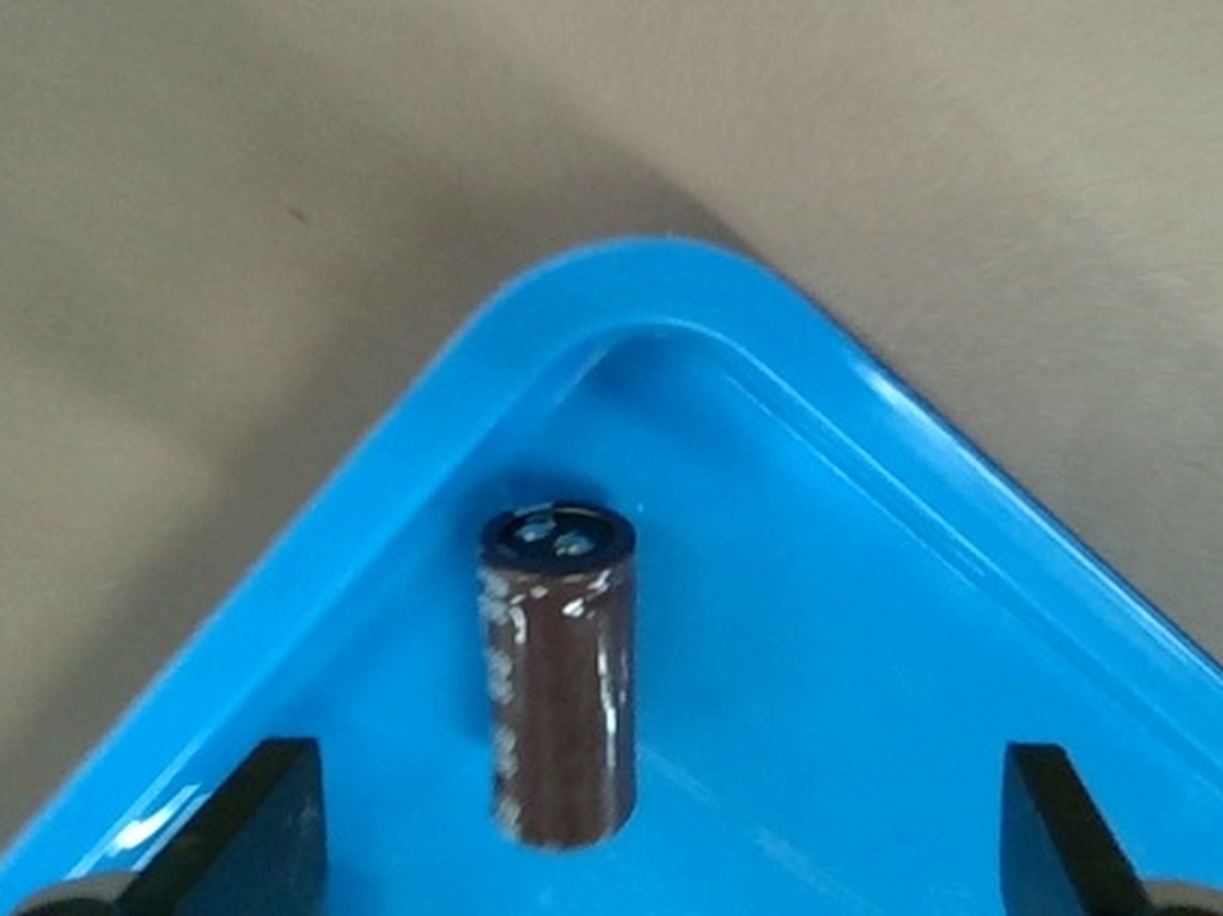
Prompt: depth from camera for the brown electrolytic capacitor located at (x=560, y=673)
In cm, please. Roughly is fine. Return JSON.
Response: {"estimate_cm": 21}

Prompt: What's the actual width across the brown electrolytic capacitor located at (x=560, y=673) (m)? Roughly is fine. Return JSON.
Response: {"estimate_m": 0.03}

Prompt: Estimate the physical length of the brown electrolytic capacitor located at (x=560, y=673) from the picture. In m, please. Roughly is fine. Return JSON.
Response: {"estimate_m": 0.07}

